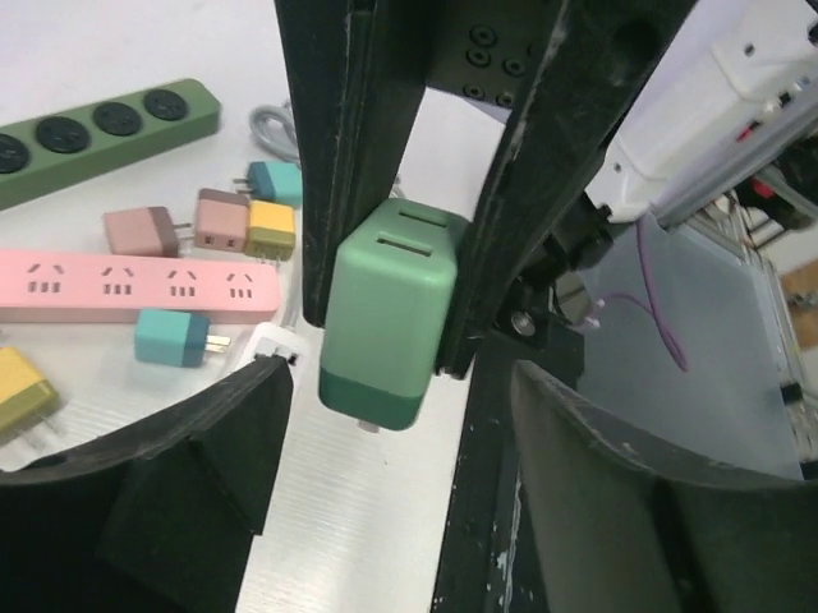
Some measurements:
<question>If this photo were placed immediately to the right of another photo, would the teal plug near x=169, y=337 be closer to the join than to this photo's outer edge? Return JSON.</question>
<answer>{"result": "yes"}</answer>
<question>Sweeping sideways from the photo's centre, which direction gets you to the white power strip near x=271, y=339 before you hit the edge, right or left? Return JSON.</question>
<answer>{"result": "left"}</answer>
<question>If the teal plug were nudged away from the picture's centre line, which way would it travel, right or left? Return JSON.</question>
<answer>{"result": "left"}</answer>
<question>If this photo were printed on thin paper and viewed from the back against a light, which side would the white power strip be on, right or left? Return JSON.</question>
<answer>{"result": "right"}</answer>
